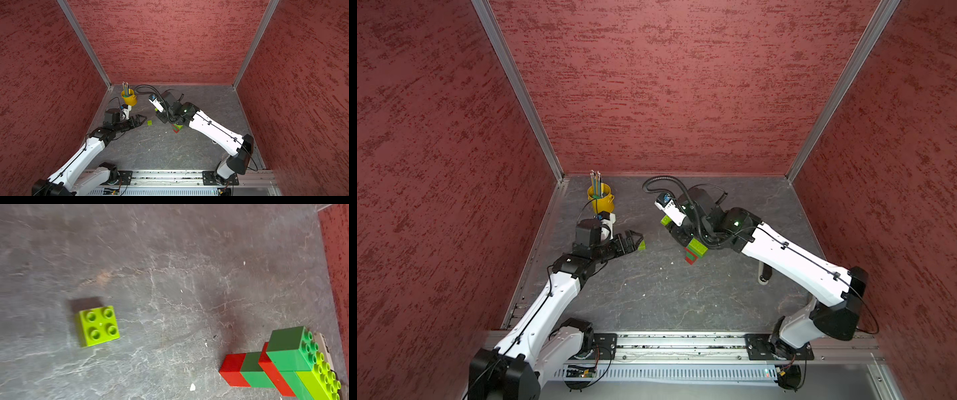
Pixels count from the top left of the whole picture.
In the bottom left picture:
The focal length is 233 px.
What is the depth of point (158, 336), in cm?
28.6
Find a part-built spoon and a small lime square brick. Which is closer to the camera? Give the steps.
Part-built spoon: pixel (282, 370), depth ~ 26.6 cm
Small lime square brick: pixel (98, 325), depth ~ 21.9 cm
Compare the depths: 21.9 < 26.6
Answer: small lime square brick
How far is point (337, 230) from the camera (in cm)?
78.1
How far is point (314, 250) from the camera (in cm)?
70.0
